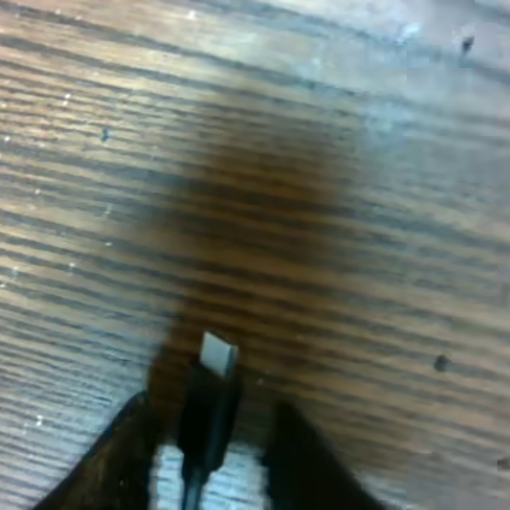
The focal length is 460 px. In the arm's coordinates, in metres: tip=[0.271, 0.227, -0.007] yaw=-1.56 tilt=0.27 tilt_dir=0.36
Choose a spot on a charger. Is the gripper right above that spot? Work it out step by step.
Charger: pixel (206, 412)
Spot straight below the gripper: (221, 417)
Error right in the picture ≈ -0.004 m
Error up in the picture ≈ 0.001 m
Picture right, in the arm's axes = (cos(yaw), sin(yaw)) = (cos(-1.56), sin(-1.56)) = (0.011, -1.000)
Picture up, in the arm's axes = (-sin(yaw), cos(yaw)) = (1.000, 0.011)
Move = error right × picture right + error up × picture up = -0.004 × (0.011, -1.000) + 0.001 × (1.000, 0.011) = (0.001, 0.004) m
Goal = tip + move = (0.271, 0.227) + (0.001, 0.004) = (0.272, 0.231) m
Distance to move = √(0.001² + 0.004²) = 0.004 m
Lined up (within 0.02 m)? 0.004 < 0.02, so yes
